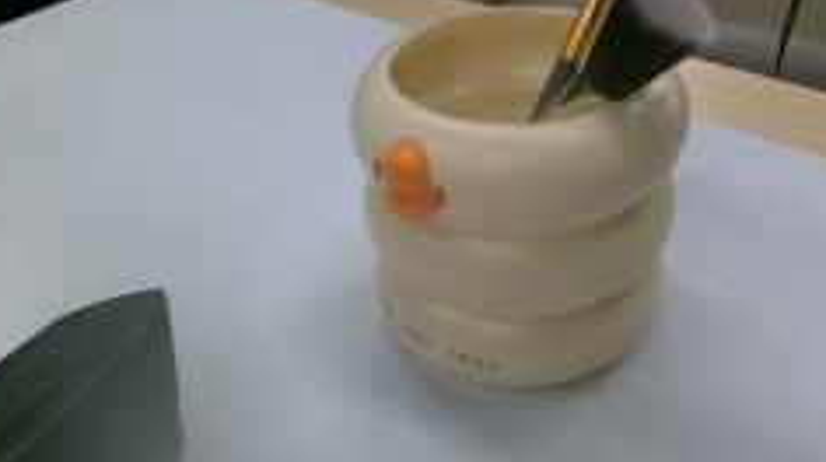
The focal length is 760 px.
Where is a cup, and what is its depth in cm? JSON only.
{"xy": [516, 208], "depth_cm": 20.2}
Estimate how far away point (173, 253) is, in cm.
32.2
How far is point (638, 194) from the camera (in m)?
0.213
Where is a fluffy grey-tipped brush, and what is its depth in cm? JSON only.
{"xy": [656, 29], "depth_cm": 17.9}
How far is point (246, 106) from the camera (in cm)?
41.9
